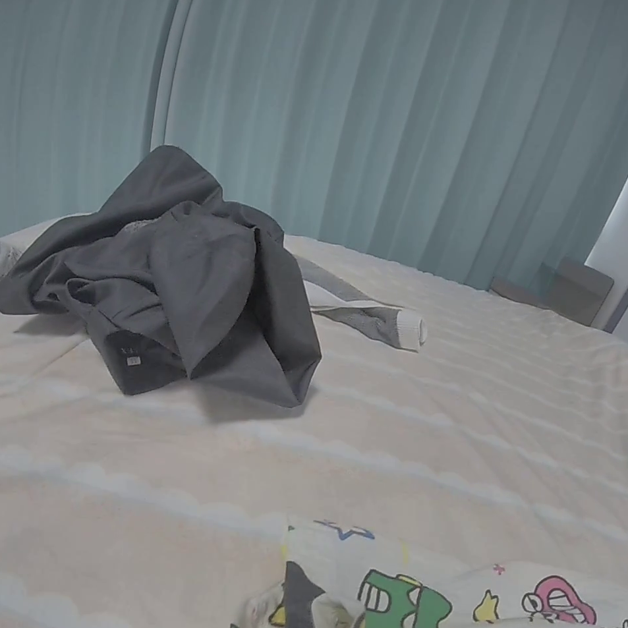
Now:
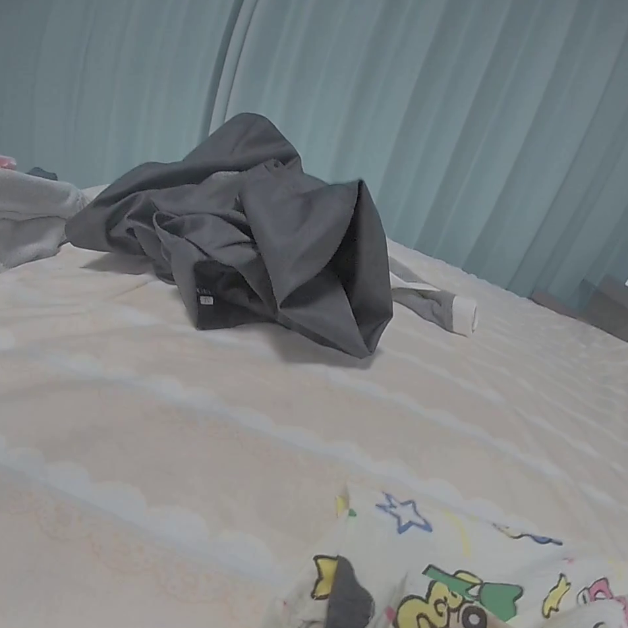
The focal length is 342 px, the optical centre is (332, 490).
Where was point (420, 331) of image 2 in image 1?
[364, 354]
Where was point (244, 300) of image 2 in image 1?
[168, 358]
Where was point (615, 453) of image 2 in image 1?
[577, 458]
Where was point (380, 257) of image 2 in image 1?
[297, 300]
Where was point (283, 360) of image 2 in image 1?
[210, 422]
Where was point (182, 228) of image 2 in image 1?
[94, 296]
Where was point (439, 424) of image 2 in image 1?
[376, 470]
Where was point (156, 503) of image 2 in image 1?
[88, 611]
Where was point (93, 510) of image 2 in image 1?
[34, 624]
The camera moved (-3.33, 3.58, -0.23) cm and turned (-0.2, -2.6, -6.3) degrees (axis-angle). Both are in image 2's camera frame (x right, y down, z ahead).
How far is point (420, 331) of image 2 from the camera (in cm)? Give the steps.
Same point in image 1: (364, 354)
Lens distortion: too large to triangulate
Estimated depth ≈ 36.1 cm
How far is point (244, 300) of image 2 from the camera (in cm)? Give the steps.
Same point in image 1: (168, 358)
Lens distortion: too large to triangulate
Estimated depth ≈ 24.6 cm
